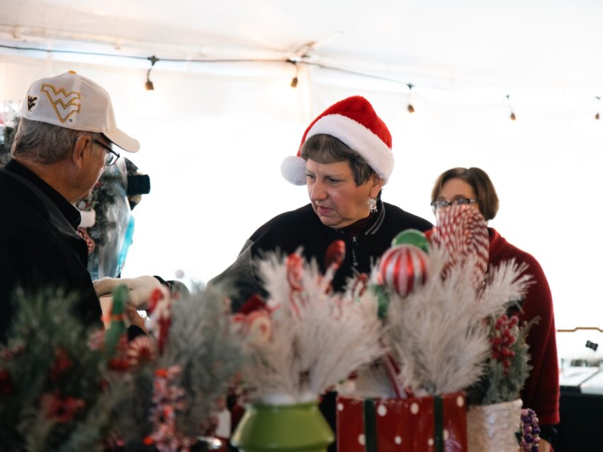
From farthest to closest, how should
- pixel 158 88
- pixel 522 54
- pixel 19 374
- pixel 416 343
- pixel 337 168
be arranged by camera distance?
pixel 522 54 → pixel 158 88 → pixel 337 168 → pixel 416 343 → pixel 19 374

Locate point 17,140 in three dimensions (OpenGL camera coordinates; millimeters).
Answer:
(-641, 194, -1711)

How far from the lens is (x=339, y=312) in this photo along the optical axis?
0.89 m

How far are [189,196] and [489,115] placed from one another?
2298 mm

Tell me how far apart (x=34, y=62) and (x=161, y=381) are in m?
2.90

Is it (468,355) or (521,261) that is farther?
(521,261)

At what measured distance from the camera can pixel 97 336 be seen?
2.52 ft

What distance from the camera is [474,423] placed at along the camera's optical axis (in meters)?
1.20

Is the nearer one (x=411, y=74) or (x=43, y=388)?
(x=43, y=388)

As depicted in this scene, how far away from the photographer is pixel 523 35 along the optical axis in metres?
4.23

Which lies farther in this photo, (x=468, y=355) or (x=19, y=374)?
(x=468, y=355)

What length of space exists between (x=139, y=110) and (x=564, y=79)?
301 cm

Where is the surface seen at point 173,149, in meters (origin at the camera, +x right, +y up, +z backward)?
(-0.64, 0.39, -3.79)

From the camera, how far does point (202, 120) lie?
382cm

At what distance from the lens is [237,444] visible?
879 millimetres

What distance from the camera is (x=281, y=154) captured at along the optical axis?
162 inches

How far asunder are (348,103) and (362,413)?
110 cm

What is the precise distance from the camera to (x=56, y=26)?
331cm

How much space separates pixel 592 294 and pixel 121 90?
3.76m

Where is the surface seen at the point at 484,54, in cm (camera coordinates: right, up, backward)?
(110, 103, -452)

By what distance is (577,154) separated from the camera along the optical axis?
5.42 meters

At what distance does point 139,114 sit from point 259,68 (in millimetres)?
721

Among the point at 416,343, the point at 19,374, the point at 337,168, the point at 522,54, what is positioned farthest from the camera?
the point at 522,54
